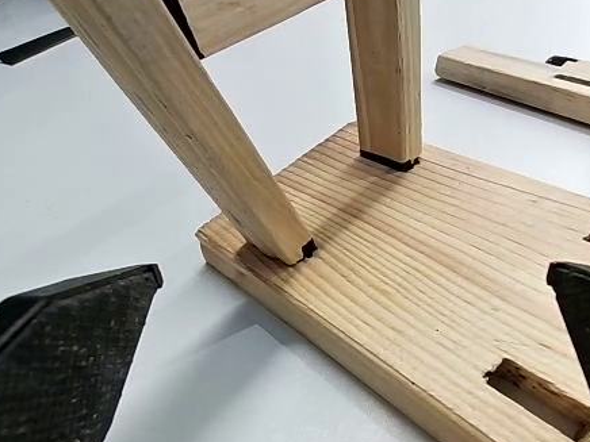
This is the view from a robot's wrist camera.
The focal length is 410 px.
measured depth of the point at (x=76, y=358): 7.2 centimetres
the point at (x=134, y=57) depth: 13.1 centimetres
depth to the point at (x=236, y=283): 22.6 centimetres
lens-to-point at (x=559, y=362) distance: 13.6 centimetres
spatial distance the point at (x=559, y=362) to the point at (x=76, y=358): 14.9 centimetres
camera range to the point at (x=173, y=79): 13.9 centimetres
direct distance the point at (x=173, y=79)–the point at (x=134, y=57): 1.2 centimetres
the point at (x=237, y=26)–the point at (x=168, y=425) distance: 16.3 centimetres
